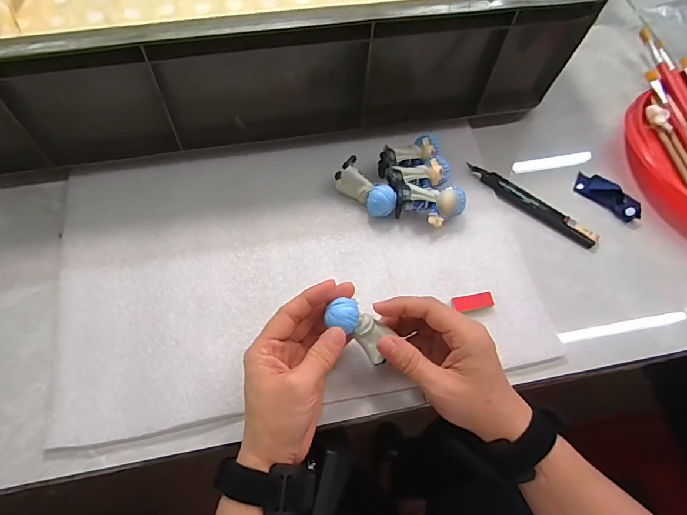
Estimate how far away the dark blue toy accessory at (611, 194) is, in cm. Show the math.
Edge pixels: (576, 176), (641, 215)
True size ≈ 7.3 cm
Size in the image = √((641 − 576)² + (215 − 176)²) = 76 px
Focal length ≈ 430 px
Depth = focal length × true size / size in the image = 430 × 7.3 / 76 = 41.3 cm
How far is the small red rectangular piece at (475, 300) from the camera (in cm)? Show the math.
Edge pixels: (452, 306), (493, 298)
True size ≈ 3.6 cm
Size in the image = √((493 − 452)² + (306 − 298)²) = 42 px
Depth = focal length × true size / size in the image = 430 × 3.6 / 42 = 36.9 cm
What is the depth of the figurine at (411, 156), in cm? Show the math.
Edge pixels: (377, 163), (438, 143)
True size ≈ 6.1 cm
Size in the image = √((438 − 377)² + (163 − 143)²) = 64 px
Depth = focal length × true size / size in the image = 430 × 6.1 / 64 = 41.0 cm
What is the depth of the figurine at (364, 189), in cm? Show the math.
Edge pixels: (341, 167), (393, 213)
True size ≈ 6.5 cm
Size in the image = √((393 − 341)² + (213 − 167)²) = 69 px
Depth = focal length × true size / size in the image = 430 × 6.5 / 69 = 40.5 cm
